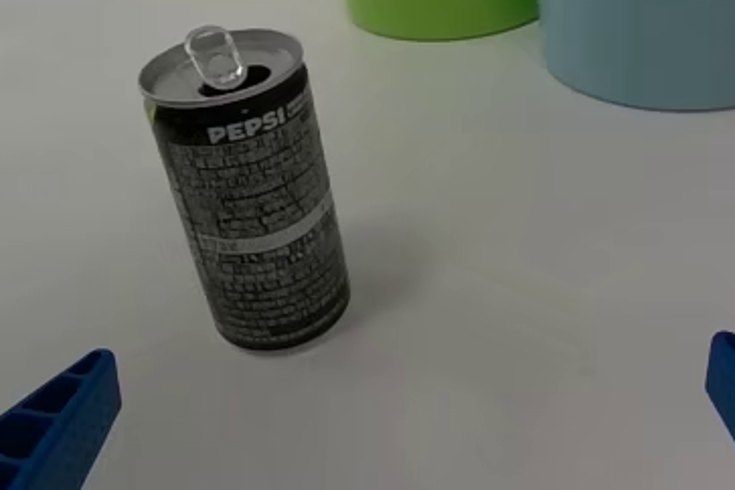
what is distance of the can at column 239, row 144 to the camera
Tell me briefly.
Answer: The can at column 239, row 144 is at a depth of 0.238 m.
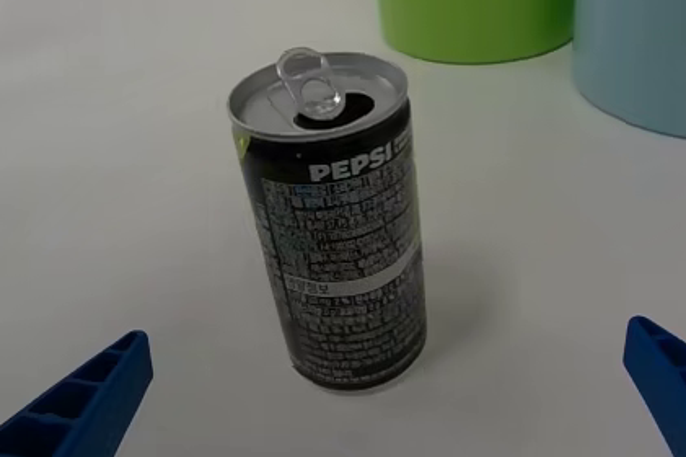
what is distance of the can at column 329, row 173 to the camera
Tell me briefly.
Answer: The can at column 329, row 173 is at a depth of 0.168 m.
